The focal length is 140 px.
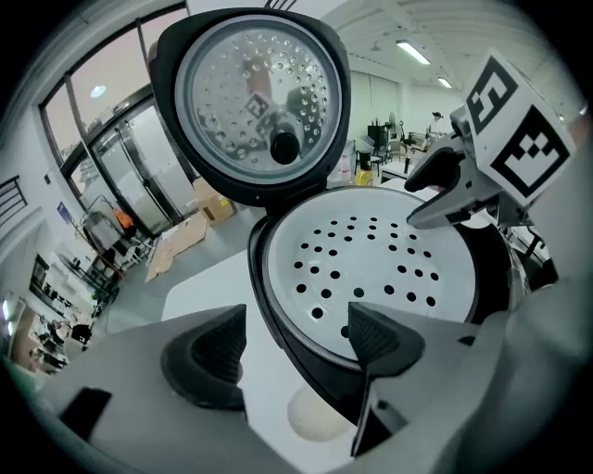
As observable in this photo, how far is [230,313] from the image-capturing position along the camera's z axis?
6.8 cm

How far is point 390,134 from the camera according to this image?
128.23 inches

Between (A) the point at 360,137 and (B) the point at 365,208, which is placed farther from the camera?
(A) the point at 360,137

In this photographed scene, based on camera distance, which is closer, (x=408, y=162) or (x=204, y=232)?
(x=408, y=162)

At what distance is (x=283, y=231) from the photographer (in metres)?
0.138

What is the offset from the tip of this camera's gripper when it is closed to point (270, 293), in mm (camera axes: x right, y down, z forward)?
(-30, -8, -4)

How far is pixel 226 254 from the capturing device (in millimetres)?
1615

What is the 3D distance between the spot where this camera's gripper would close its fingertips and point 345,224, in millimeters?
94

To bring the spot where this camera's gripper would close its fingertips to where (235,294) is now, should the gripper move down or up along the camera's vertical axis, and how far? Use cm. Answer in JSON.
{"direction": "down", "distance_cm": 9.9}

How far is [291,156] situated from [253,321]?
329 mm

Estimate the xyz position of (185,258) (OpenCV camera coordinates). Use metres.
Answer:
(-1.608, 0.321, 1.699)

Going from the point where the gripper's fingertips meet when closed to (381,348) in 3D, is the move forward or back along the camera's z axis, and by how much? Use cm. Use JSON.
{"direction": "back", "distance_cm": 6.0}

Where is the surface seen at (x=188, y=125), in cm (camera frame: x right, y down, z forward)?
(-11.1, -11.4, 9.8)

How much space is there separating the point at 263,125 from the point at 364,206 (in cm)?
16.4

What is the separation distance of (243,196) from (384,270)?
19.0 centimetres

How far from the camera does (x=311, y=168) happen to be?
8.57 inches

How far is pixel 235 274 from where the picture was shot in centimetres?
38.1

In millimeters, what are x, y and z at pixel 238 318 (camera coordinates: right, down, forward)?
(-34, 48, 71)

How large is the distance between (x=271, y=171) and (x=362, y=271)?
0.580 ft

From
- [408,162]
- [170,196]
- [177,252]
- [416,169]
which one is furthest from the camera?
[170,196]

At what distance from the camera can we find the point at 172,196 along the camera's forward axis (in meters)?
2.188

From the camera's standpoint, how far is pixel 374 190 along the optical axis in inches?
6.01

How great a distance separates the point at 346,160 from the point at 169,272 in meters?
3.515

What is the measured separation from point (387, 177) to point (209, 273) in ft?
5.947

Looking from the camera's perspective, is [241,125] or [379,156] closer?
[241,125]

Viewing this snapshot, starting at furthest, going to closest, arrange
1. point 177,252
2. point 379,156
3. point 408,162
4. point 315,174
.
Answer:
1. point 379,156
2. point 177,252
3. point 408,162
4. point 315,174

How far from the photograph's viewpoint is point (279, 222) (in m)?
0.143
